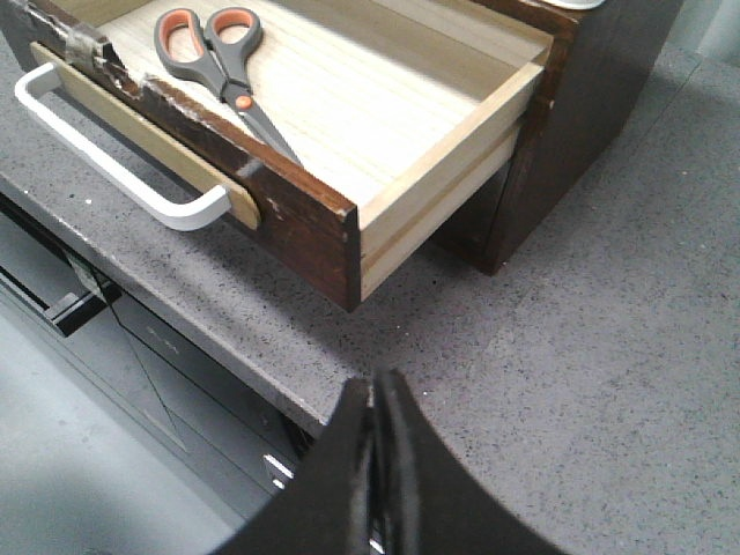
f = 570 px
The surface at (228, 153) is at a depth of 272 millimetres.
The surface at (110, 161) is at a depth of 302 millimetres.
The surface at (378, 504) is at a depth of 94 millimetres.
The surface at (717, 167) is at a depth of 542 millimetres.
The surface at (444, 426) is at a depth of 368 millimetres.
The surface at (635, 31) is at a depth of 383 millimetres.
